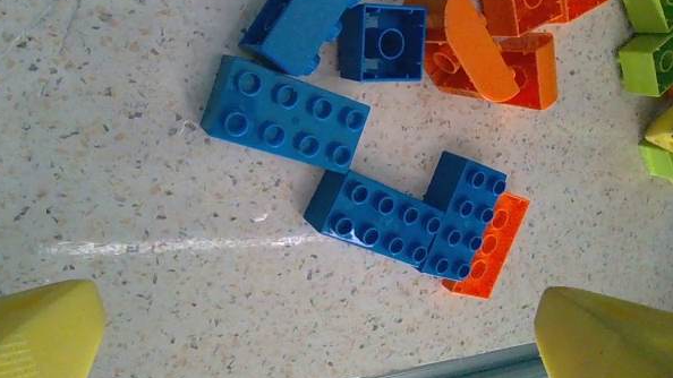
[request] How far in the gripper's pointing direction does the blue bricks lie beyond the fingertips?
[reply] 96 millimetres
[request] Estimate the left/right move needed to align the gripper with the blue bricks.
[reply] left: 13 millimetres
